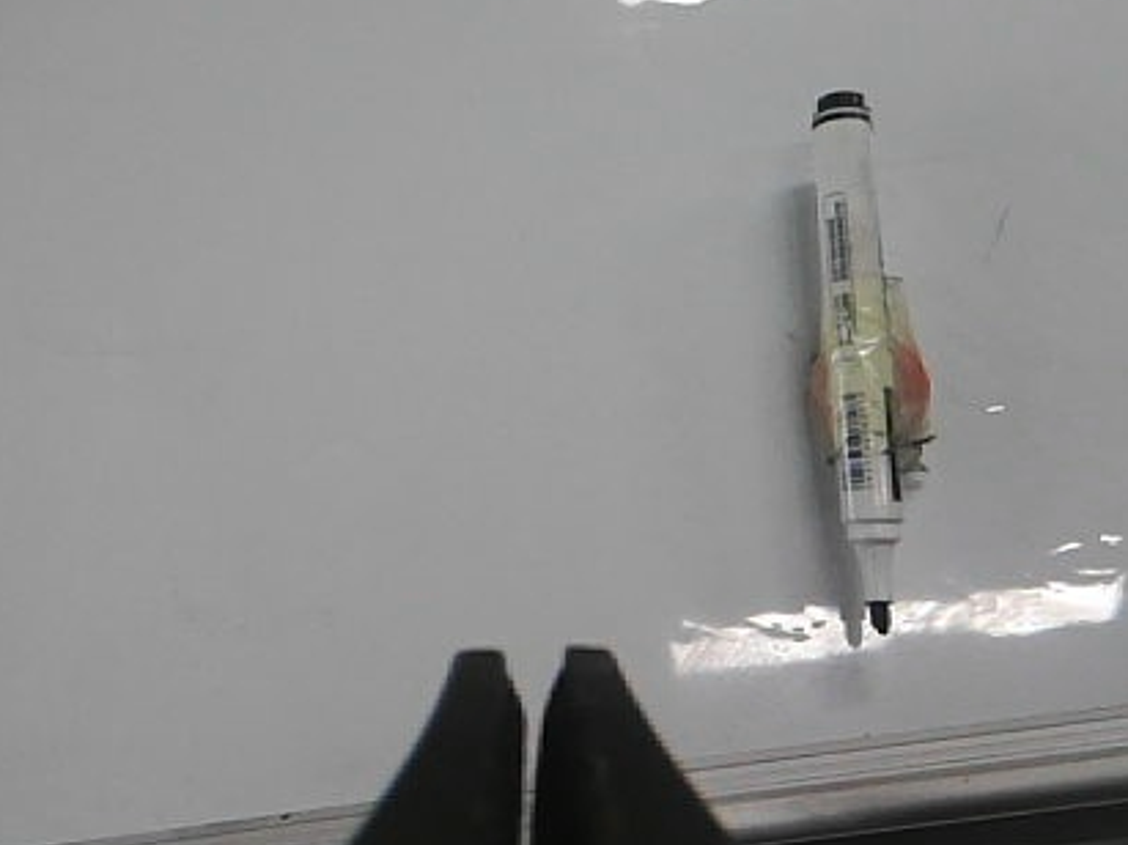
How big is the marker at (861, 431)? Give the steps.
True size ≈ 13.4 cm
Edge pixels: (844, 91), (872, 623)
Size in the image = √((872 - 844)² + (623 - 91)²) = 533 px
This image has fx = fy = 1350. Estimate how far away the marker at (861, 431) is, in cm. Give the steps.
Depth = focal length × true size / size in the image = 1350 × 13.4 / 533 = 33.9 cm
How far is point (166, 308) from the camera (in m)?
0.37
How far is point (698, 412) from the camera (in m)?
0.35
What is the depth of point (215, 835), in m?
0.33
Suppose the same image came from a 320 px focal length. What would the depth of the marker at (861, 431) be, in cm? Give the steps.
Depth = focal length × true size / size in the image = 320 × 13.4 / 533 = 8.0 cm
